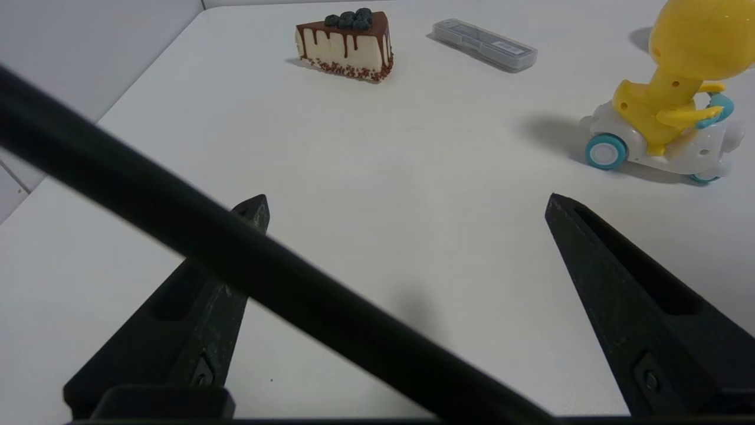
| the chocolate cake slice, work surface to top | 4.6 centimeters. |
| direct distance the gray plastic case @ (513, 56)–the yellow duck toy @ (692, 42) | 18.9 centimeters. |
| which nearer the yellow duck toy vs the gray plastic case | The yellow duck toy. |
